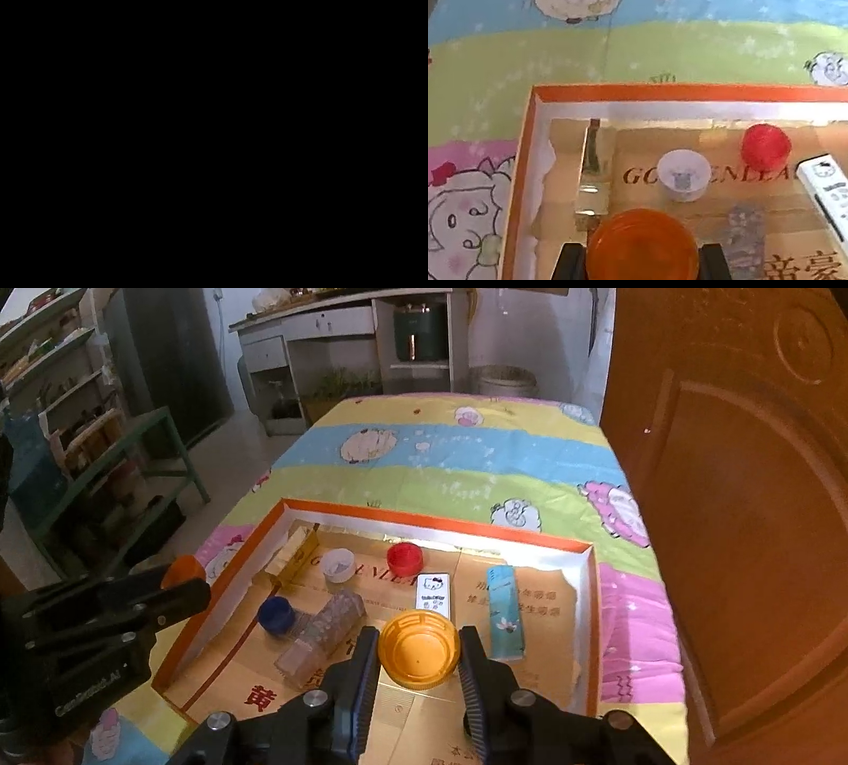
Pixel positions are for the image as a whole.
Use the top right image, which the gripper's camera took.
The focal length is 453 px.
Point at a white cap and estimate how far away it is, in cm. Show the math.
Position in the image: (682, 175)
Endpoints: (657, 175), (711, 175)
Apparent size = 711 - 657 = 54 px
Real size ~ 3.1 cm
Distance from the camera = focal length * real size / apparent size = 453 * 3.1 / 54 = 26.0 cm
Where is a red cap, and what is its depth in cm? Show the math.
Position in the image: (766, 147)
Endpoints: (743, 138), (788, 156)
Apparent size = sqrt((788 - 743)**2 + (156 - 138)**2) = 48 px
Real size ~ 3.1 cm
Distance from the camera = focal length * real size / apparent size = 453 * 3.1 / 48 = 29.3 cm
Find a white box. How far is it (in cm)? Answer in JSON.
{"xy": [845, 214], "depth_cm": 23.7}
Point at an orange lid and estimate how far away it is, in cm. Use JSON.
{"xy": [643, 264], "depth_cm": 11.7}
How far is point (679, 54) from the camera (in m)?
0.35
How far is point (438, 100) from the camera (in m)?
0.31
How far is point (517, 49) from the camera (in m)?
0.35
